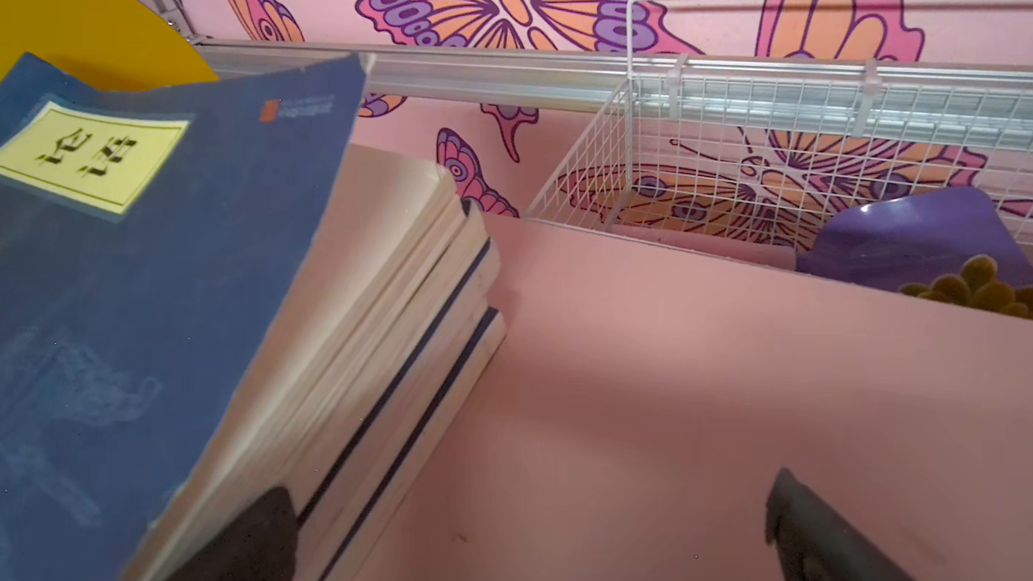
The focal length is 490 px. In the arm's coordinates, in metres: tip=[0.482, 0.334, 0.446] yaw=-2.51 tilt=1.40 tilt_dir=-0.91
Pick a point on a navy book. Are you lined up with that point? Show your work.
Navy book: at (75, 275)
Spot straight below the gripper: (544, 576)
Error right in the image ≈ -0.115 m
Error up in the image ≈ 0.052 m
Image right, in the arm's axes = (cos(yaw), sin(yaw)) = (cos(-2.51), sin(-2.51)) = (-0.807, -0.590)
Image up, in the arm's axes = (-sin(yaw), cos(yaw)) = (0.590, -0.807)
Move = error right * image right + error up * image up = -0.115 * (-0.807, -0.590) + 0.052 * (0.590, -0.807) = (0.123, 0.026) m
Goal = tip + move = (0.482, 0.334) + (0.123, 0.026) = (0.605, 0.360) m
Length of the move = sqrt(0.123^2 + 0.026^2) = 0.126 m
Lined up (within 0.02 m)? 0.126 >= 0.02, so no
